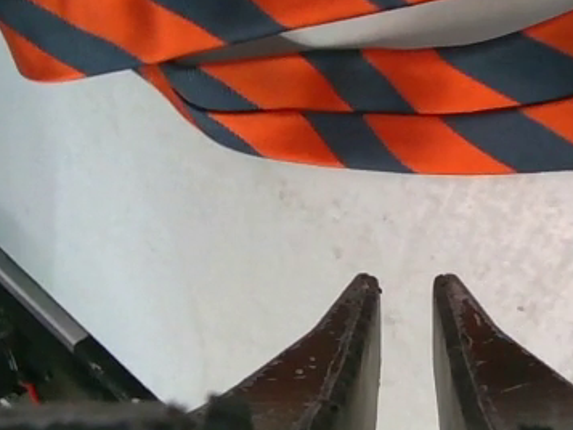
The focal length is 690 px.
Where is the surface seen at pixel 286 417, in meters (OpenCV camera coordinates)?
(0.000, 0.022, 0.077)

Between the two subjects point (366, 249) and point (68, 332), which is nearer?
point (366, 249)

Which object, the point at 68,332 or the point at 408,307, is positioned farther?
the point at 68,332

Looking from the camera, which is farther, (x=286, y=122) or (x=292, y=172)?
(x=292, y=172)

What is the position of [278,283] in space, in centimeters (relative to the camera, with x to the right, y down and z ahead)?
(-0.2, 2.7, 28.3)

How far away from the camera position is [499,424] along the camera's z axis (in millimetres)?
70

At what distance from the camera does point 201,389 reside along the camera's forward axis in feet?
1.147

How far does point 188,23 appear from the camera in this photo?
226 millimetres

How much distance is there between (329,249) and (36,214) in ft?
0.661

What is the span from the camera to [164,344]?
1.172 ft

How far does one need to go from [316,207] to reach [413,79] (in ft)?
0.233

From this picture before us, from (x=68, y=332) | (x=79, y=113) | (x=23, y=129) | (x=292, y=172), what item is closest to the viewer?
(x=292, y=172)

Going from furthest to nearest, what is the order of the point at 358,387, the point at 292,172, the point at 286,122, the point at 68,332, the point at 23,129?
the point at 68,332 → the point at 23,129 → the point at 292,172 → the point at 286,122 → the point at 358,387

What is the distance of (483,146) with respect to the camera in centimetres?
19.2

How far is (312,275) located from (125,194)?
0.358 ft

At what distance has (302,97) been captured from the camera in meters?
0.228

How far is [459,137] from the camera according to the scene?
19.6cm

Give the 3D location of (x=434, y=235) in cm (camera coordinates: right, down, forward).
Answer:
(4.9, 0.7, 22.3)

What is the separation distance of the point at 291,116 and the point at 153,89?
0.083 m

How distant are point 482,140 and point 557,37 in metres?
0.038

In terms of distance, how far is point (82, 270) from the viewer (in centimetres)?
38.4

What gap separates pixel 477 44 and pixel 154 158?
170mm

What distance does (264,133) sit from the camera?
242 mm
